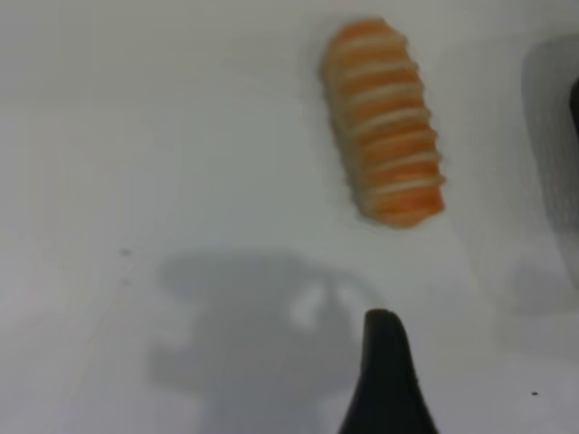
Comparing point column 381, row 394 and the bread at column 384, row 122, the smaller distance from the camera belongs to point column 381, row 394.
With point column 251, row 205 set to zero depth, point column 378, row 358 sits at -11.4 inches.
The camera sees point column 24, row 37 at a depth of 15.7 inches.
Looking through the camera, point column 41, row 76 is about 15.5 inches away.
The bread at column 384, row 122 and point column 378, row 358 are 11.1 inches apart.
